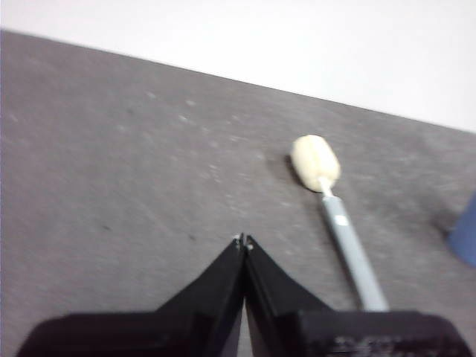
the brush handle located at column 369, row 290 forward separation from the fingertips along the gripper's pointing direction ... 14 cm
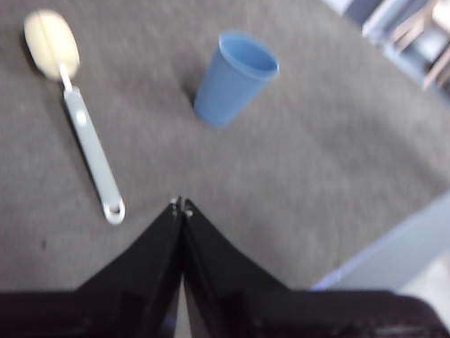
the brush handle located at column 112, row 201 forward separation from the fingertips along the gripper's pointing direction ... 24 cm
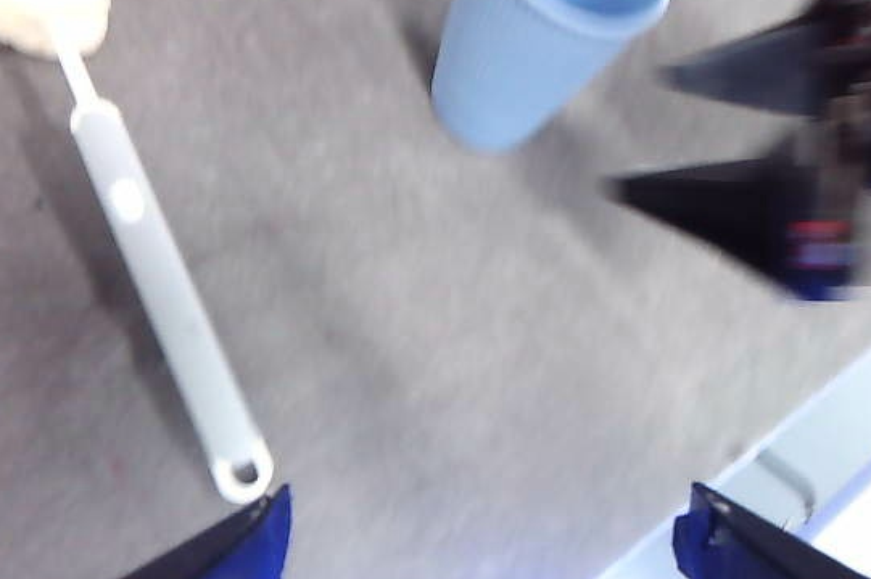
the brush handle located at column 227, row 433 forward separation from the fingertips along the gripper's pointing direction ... 15 cm
